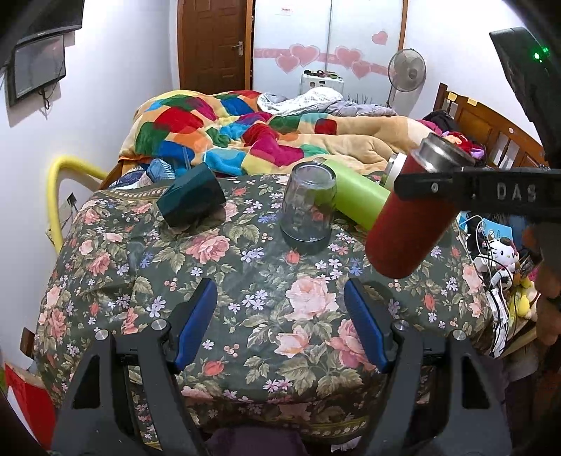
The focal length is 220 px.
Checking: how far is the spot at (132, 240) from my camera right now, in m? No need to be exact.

approx. 0.29 m

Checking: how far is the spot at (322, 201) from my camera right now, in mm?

approx. 242 mm

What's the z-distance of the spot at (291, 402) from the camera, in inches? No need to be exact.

approx. 6 in

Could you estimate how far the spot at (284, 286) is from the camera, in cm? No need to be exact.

approx. 23 cm

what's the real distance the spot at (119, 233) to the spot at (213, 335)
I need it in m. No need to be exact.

approx. 0.31 m

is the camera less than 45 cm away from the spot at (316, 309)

yes

